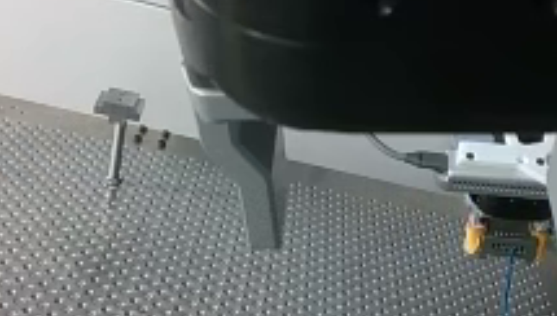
the flat-headed post at 117,133 depth from viewpoint (cm): 87.7
the point at 519,211-to-point at 392,249 depth gap (cm): 36.2
3D dist the point at 11,312 to the flat-headed post at 117,133 (cm): 25.3
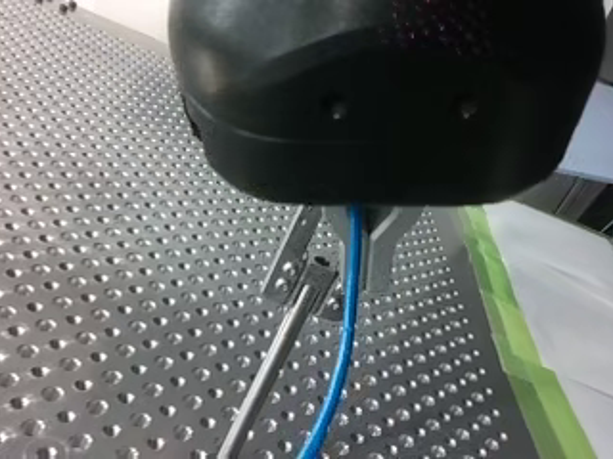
the point at 410,314 depth from viewpoint (cm): 44.0
the thin metal post at 269,373-to-point at 265,329 depth gap (cm): 13.6
3D dist the thin metal post at 269,373 to the point at 150,381 (cm): 9.3
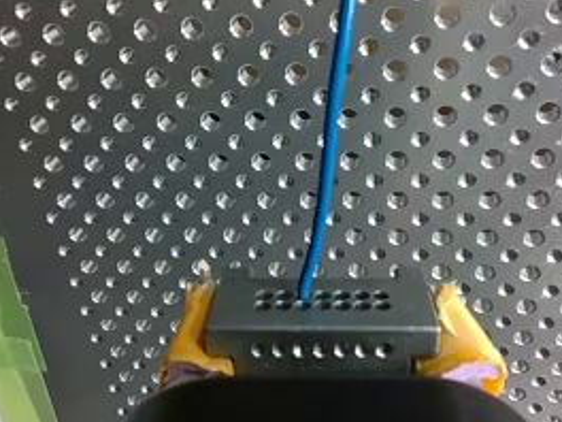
the perforated metal counter at 554,158 depth from viewpoint (cm): 26.2
the point at 509,135-to-point at 120,339 depth gap (cm): 10.6
3D dist the point at 533,250 to the perforated metal counter at 554,158 (cm): 4.7
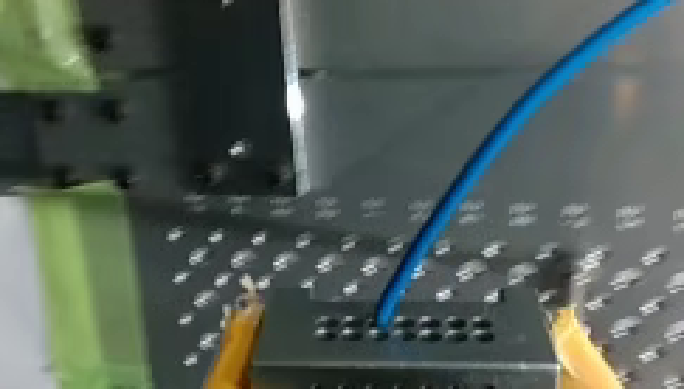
the point at 240,167 depth from viewpoint (cm): 35.2
the point at 482,215-to-point at 80,336 depth gap (cm): 7.7
3D dist the point at 142,226 to the point at 226,111 (cm): 7.0
